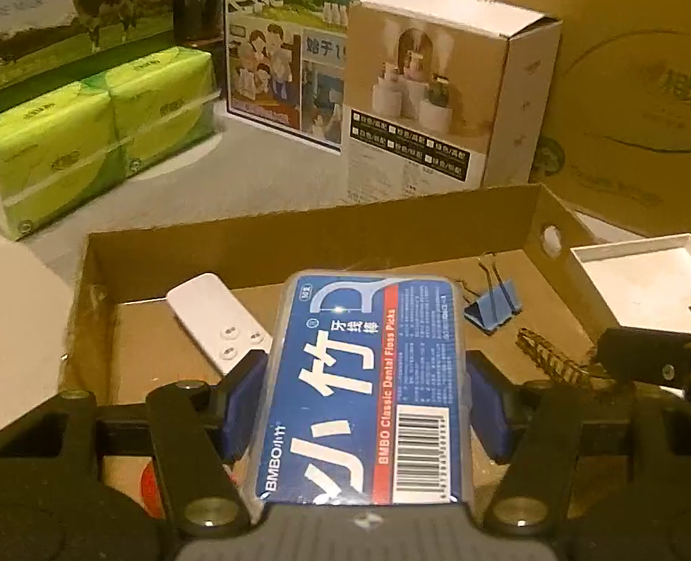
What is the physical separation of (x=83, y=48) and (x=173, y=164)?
152 millimetres

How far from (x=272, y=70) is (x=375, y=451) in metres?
0.496

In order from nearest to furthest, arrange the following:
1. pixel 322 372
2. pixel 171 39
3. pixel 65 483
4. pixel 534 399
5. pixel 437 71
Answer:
pixel 65 483 < pixel 534 399 < pixel 322 372 < pixel 437 71 < pixel 171 39

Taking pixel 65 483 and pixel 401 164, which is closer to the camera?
pixel 65 483

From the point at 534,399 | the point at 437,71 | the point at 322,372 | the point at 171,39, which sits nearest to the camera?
the point at 534,399

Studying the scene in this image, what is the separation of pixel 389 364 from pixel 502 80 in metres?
0.257

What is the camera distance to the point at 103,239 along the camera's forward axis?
1.023ft

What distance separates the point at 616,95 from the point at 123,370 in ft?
1.438

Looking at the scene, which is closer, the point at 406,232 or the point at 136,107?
the point at 406,232

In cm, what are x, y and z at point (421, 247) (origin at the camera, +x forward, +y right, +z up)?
(38.7, 5.6, 2.4)

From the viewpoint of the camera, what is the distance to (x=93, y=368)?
0.272 m

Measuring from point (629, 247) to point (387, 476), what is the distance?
0.519 ft

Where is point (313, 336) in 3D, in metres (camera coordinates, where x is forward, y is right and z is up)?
(0.139, -0.008, -0.015)

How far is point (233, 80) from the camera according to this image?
1.869 ft

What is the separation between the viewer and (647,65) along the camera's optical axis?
14.15 inches

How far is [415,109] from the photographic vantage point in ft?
1.211

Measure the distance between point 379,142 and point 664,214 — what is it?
10.82 inches

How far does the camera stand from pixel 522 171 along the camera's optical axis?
0.448 metres

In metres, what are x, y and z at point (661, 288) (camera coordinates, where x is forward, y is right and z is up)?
(0.199, 0.137, -0.006)

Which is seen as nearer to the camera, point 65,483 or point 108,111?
point 65,483

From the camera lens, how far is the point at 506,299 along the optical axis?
1.173ft

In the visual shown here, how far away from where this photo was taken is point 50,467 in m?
0.066

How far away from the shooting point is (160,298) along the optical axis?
0.354 metres
